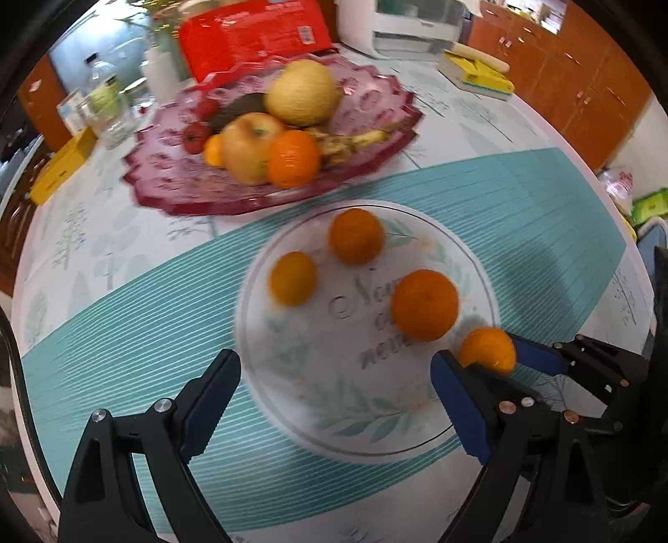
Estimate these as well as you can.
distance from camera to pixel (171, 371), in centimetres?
That's 15.9 centimetres.
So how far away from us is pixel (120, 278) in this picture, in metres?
Around 0.187 metres.
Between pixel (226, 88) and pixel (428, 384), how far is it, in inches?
Around 14.9 inches.
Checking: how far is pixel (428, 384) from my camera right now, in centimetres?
15.9 centimetres or so.
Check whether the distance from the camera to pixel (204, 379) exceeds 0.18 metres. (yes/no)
No.
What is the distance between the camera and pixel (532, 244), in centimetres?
Looks like 20.5 centimetres.
